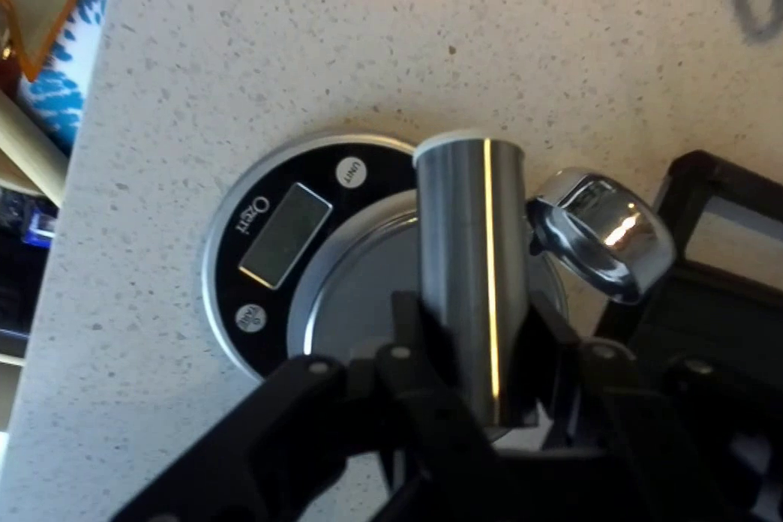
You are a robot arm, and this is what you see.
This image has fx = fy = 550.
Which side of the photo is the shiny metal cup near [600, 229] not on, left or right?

Left

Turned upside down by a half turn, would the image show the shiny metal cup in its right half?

No

